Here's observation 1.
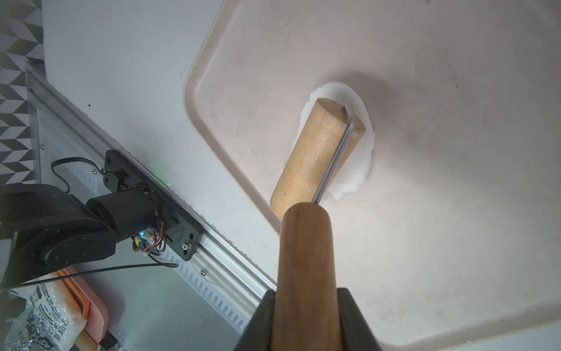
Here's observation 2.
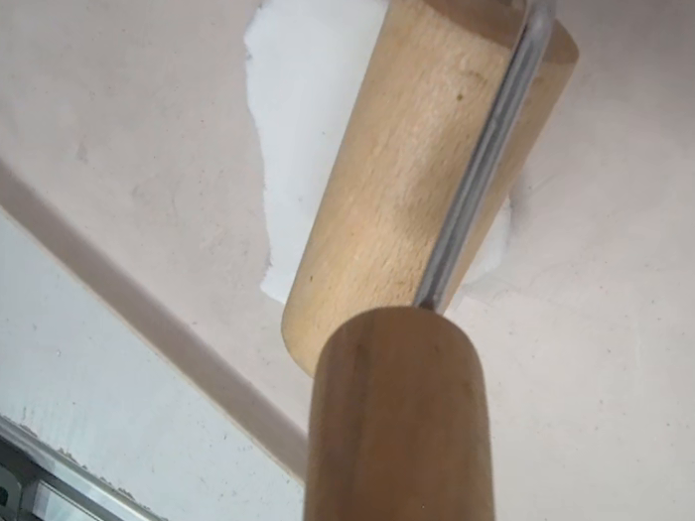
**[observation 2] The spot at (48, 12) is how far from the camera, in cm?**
It's 23.1 cm away.

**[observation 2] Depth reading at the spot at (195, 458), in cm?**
Looks like 28.5 cm.

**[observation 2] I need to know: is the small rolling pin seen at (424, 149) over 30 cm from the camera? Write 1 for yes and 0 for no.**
0

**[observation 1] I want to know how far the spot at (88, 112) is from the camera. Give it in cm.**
33.0 cm or so.

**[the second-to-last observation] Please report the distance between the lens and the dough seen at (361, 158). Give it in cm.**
The camera is 18.8 cm from the dough seen at (361, 158).

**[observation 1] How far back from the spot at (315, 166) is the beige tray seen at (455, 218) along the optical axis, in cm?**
Roughly 2.9 cm farther from the camera.

